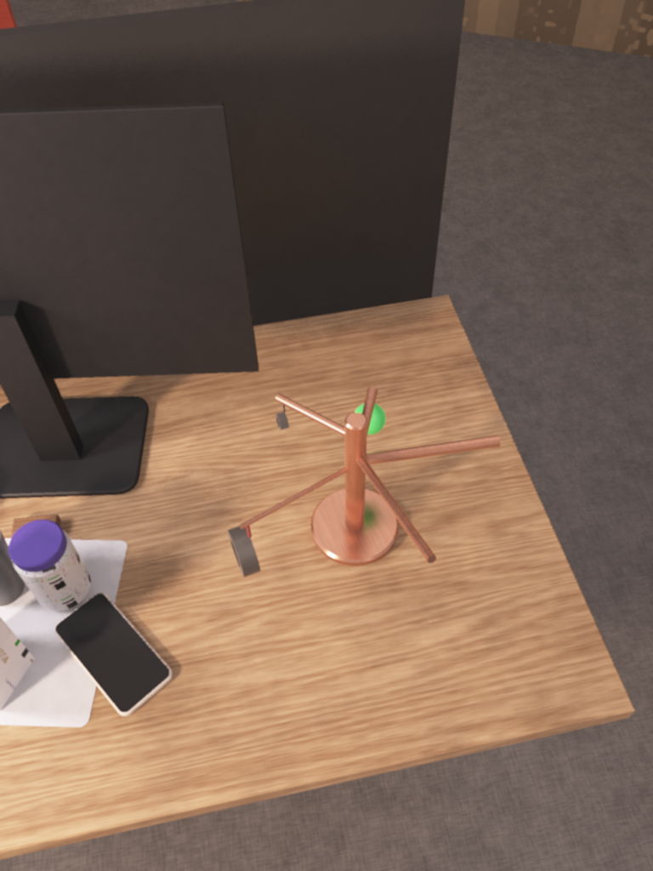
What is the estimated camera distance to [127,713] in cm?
85.6

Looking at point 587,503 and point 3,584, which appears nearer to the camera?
point 3,584

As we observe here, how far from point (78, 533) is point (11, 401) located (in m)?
0.189

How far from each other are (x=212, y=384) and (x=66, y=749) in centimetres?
53.8

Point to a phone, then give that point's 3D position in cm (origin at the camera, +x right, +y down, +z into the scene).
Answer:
[113,653], at (-24.7, 25.2, 89.8)

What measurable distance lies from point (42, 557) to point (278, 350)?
1.637 ft

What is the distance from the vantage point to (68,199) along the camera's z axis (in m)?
0.772

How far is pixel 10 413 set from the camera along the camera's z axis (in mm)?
1123

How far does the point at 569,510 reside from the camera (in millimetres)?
1995

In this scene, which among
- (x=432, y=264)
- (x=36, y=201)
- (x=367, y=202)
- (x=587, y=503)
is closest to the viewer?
(x=36, y=201)

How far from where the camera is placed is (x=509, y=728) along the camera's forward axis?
0.845m

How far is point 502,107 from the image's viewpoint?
319.5cm

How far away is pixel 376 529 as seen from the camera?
986 mm

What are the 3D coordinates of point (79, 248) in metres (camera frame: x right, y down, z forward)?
(-0.261, -0.197, 0.820)

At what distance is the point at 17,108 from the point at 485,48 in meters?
3.043

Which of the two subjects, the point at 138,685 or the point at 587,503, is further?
the point at 587,503

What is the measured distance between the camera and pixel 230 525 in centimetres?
101.1

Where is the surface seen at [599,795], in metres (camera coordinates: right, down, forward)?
(0.554, 0.732, 1.577)
